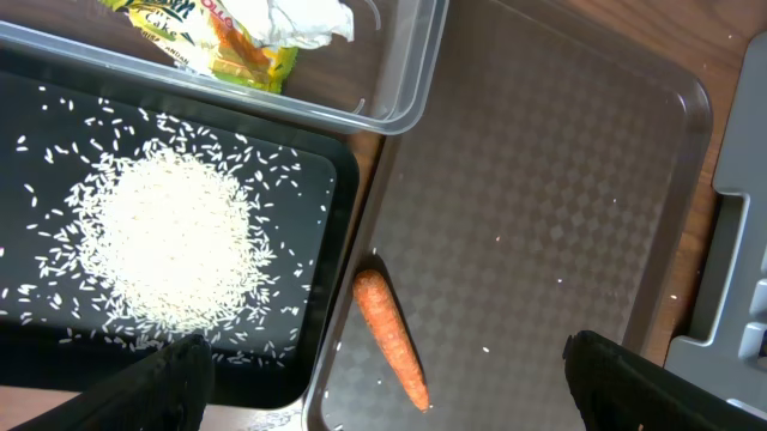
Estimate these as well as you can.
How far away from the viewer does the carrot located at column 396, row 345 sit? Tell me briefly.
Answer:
300 millimetres from the camera.
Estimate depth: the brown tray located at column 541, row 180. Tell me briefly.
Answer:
Around 341 millimetres.
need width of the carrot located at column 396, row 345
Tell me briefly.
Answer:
It's about 22 millimetres across.
